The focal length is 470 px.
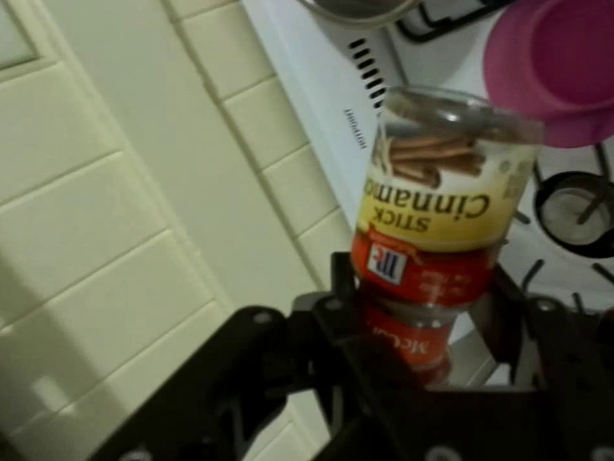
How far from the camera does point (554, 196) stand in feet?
1.527

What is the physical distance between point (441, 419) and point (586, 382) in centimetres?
3.3

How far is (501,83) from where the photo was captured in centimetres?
40.8

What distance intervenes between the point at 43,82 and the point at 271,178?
224mm

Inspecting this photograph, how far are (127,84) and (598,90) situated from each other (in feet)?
1.325

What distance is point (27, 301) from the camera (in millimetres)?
391

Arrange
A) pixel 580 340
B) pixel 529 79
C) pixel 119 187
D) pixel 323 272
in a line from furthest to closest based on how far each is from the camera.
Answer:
pixel 323 272 → pixel 119 187 → pixel 529 79 → pixel 580 340

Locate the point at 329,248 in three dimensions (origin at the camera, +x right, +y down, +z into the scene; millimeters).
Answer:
(27, 21, 558)

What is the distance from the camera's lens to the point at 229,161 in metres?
0.485

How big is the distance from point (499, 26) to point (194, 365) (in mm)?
397

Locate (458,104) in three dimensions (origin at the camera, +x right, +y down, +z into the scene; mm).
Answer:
(40, -33, 122)

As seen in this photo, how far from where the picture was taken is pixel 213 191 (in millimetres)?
475

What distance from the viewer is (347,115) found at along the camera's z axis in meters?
0.505

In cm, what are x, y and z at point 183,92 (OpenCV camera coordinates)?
(-11.9, -13.3, 45.9)

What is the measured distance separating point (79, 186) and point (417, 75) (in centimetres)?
34.2

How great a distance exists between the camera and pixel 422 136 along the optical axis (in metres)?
0.122

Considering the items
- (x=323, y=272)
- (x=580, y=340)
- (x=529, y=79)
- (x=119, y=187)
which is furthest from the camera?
(x=323, y=272)

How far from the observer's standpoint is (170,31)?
45.2 centimetres

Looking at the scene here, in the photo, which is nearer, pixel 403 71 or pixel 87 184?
pixel 87 184

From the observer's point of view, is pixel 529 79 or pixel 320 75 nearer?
pixel 529 79

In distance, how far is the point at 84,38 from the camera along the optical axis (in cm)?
41.0

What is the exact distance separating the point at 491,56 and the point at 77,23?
1.165ft

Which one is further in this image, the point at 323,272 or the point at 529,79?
the point at 323,272
